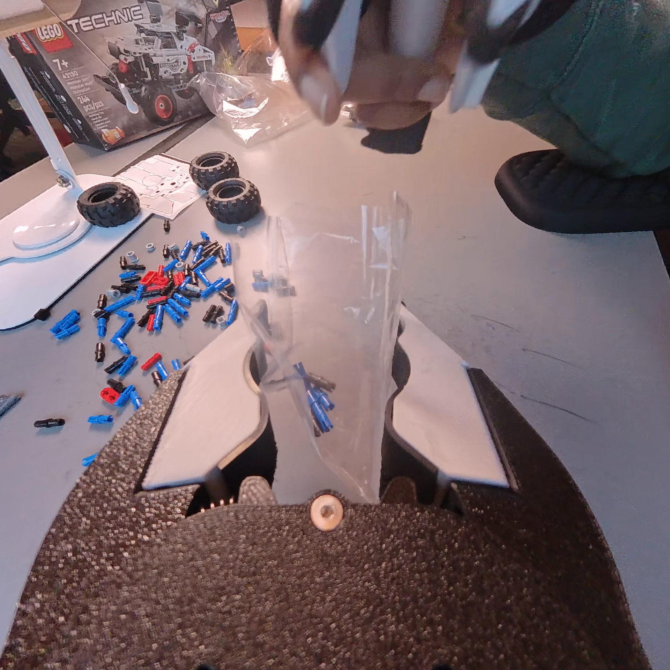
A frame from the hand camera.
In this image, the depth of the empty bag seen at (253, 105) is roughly 407 mm.
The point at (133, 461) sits 64 mm from the camera.
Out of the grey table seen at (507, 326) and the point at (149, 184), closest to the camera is the grey table seen at (507, 326).
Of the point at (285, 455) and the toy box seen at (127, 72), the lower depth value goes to the point at (285, 455).
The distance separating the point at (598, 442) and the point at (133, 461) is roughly 225 mm.
